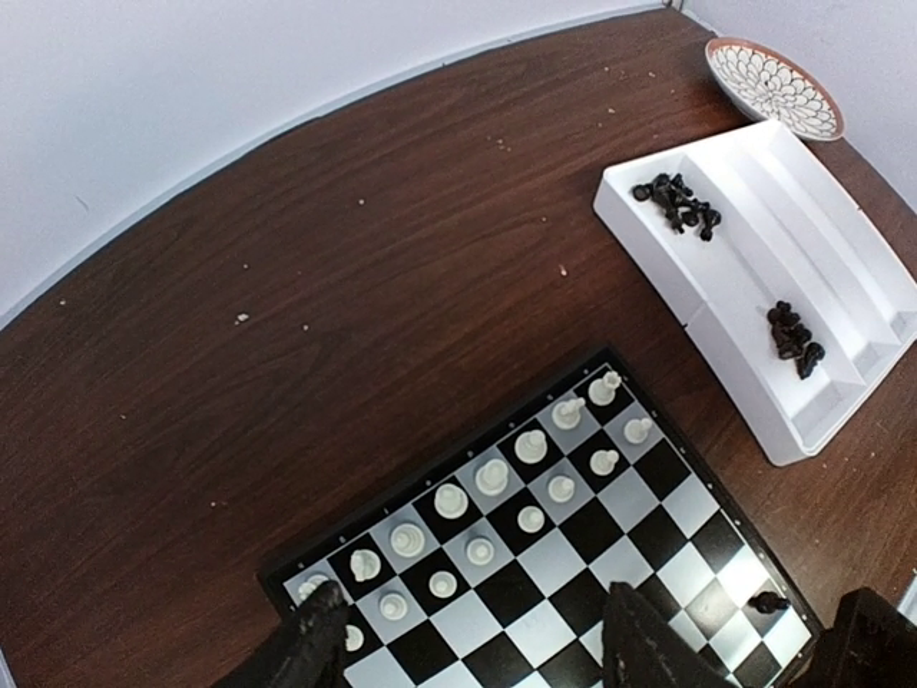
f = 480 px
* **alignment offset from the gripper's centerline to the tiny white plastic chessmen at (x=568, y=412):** 56 millimeters to the right, 63 millimeters down
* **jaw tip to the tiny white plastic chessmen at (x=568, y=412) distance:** 207 millimeters
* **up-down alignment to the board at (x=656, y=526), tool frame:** 125 millimeters down
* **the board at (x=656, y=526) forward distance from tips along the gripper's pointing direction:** 148 millimeters
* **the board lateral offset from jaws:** 115 millimeters to the right
